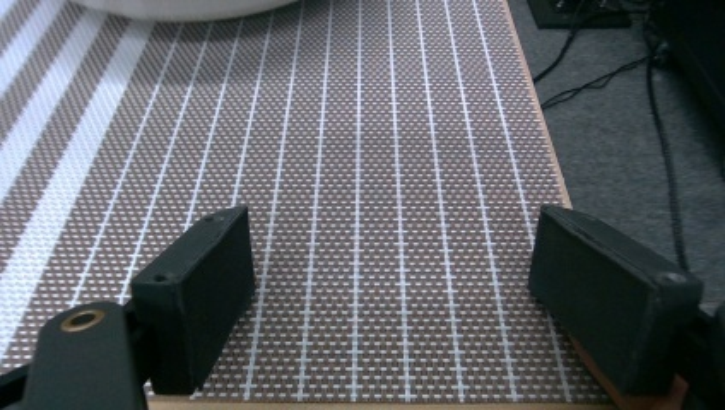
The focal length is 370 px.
The woven mat at (x=385, y=212) is at a depth of 0.11 m.
Pixel (x=481, y=369) is at a depth of 0.09 m.
Pixel (x=327, y=105) is at a depth of 0.14 m.
Pixel (x=206, y=304) is at a depth of 0.07 m.
Pixel (x=282, y=229) is at a depth of 0.11 m.
